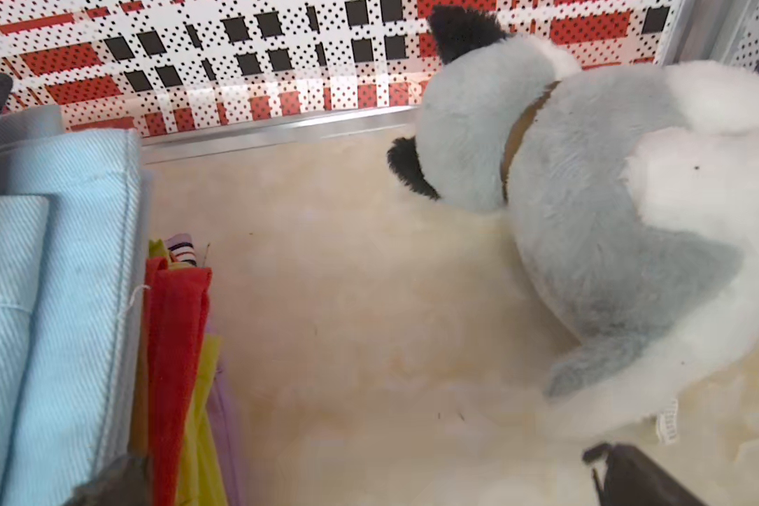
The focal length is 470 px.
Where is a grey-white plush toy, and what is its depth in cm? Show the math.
Position in the image: (604, 215)
Opposite edges: (587, 438), (652, 66)
Apparent size = √((652 - 587)² + (438 - 66)²) = 378 px
Real size ≈ 17.0 cm
Distance = focal length × real size / apparent size = 470 × 17.0 / 378 = 21.1 cm
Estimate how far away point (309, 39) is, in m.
0.430
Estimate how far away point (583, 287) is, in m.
0.211
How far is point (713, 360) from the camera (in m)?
0.186
